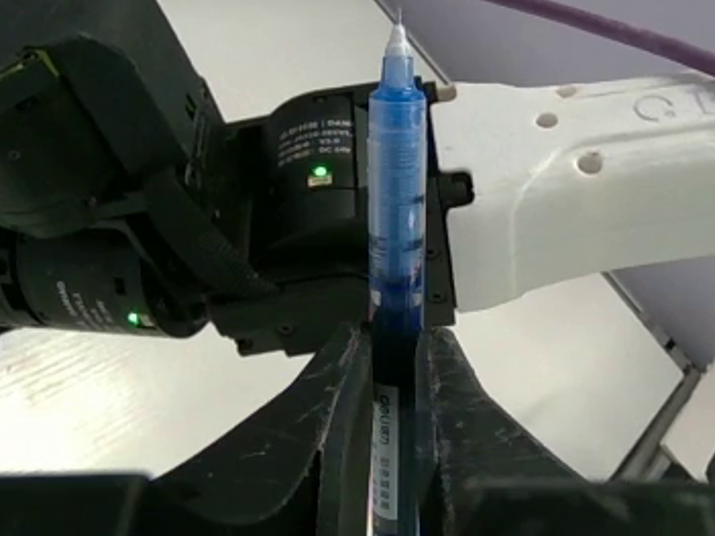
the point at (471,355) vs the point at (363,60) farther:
the point at (363,60)
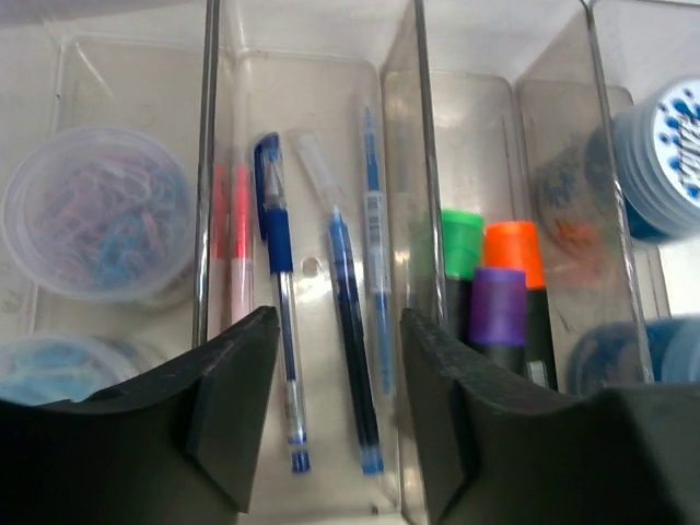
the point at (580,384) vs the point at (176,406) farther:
the point at (580,384)
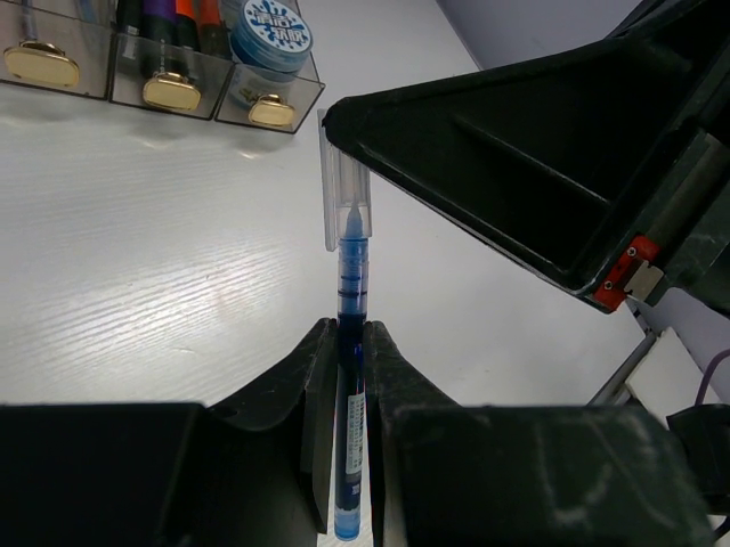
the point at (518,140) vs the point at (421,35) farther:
the point at (421,35)
